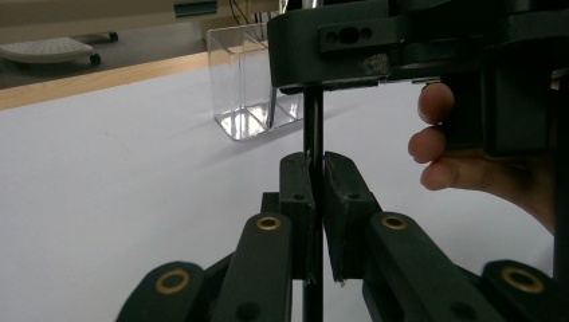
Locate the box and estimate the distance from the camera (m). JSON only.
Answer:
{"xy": [235, 74], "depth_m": 0.267}

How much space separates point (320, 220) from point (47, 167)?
0.294 meters

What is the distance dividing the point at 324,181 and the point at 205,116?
288mm

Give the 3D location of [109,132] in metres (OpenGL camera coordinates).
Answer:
(-0.189, 0.030, -0.314)

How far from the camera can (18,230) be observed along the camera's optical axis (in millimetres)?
221

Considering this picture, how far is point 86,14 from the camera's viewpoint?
115.4cm

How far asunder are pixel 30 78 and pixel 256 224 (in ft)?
6.337

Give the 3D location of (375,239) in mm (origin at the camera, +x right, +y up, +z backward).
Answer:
(21, -18, -66)

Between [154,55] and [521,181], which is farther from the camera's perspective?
[154,55]

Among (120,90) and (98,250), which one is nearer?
(98,250)

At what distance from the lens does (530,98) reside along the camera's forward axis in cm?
11.3

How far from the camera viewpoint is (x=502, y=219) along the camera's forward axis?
0.897 ft

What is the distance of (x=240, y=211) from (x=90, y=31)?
1346mm

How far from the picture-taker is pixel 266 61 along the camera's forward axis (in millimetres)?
275

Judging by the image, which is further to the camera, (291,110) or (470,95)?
(291,110)

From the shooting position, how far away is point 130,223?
0.768 ft

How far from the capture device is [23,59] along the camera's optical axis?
1461 millimetres

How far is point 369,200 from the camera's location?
0.242ft
